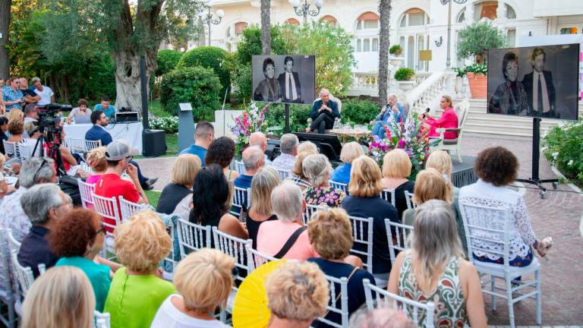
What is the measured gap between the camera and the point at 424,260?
3.01 metres

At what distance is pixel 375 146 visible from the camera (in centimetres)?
788

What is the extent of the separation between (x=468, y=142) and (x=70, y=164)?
37.9 feet

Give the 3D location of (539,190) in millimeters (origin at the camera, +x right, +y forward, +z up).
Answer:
(4117, 9492, -448)

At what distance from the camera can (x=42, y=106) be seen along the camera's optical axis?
12125mm

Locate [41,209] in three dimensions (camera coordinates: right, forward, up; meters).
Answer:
(-1.67, 3.81, -0.31)

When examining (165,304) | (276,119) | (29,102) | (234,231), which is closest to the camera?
(165,304)

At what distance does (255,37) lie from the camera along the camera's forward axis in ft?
70.1

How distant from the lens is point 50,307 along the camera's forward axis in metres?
2.22

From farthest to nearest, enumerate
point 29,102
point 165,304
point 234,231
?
point 29,102 > point 234,231 > point 165,304

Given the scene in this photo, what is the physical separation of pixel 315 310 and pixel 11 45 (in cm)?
2564

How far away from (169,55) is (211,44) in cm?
983

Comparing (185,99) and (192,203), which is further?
(185,99)

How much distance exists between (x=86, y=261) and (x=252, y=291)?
3.27 ft

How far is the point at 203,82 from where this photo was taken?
1806cm

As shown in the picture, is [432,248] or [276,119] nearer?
[432,248]

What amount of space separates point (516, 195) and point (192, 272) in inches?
114

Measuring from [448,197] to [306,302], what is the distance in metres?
2.28

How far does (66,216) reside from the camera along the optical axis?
3266 millimetres

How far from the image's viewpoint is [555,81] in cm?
907

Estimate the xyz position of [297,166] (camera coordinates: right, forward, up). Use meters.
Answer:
(0.06, 5.70, -0.03)

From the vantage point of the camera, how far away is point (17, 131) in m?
8.12

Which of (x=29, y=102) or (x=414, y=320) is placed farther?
(x=29, y=102)
